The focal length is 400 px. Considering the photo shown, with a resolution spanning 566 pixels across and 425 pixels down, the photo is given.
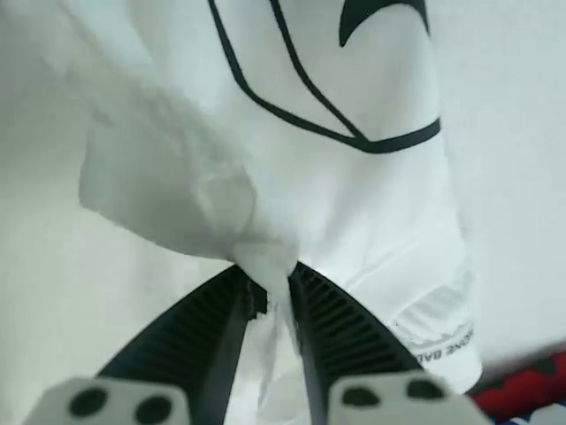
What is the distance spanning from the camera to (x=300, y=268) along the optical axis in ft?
0.421

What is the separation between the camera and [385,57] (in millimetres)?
135

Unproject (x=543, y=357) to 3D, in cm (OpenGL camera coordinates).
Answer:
(11.8, -6.7, -18.6)

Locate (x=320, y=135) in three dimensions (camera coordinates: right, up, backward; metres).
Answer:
(0.011, 0.028, -0.142)

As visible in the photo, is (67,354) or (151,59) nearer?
(151,59)

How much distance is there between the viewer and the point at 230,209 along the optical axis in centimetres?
14.1

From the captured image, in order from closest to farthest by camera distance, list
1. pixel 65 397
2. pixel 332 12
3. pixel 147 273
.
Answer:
1. pixel 65 397
2. pixel 332 12
3. pixel 147 273

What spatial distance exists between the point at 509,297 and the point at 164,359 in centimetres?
15.0

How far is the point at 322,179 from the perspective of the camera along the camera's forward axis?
146 millimetres

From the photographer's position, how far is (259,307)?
5.02 inches

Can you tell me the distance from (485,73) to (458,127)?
1.9 centimetres

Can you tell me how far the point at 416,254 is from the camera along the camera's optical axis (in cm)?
15.8

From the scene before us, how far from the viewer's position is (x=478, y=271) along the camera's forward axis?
6.59 inches

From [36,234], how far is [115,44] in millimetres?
81

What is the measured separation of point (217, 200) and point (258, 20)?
6.1 cm

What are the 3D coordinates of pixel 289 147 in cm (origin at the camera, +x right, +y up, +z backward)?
(-0.1, 2.4, -14.3)

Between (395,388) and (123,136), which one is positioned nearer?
(395,388)

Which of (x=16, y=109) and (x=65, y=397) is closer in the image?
(x=65, y=397)

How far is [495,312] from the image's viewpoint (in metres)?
0.176

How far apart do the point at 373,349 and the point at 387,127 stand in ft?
0.266

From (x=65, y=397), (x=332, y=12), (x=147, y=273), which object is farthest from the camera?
(x=147, y=273)

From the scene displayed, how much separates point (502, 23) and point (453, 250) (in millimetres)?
83

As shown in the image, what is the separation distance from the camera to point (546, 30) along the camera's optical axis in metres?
0.133
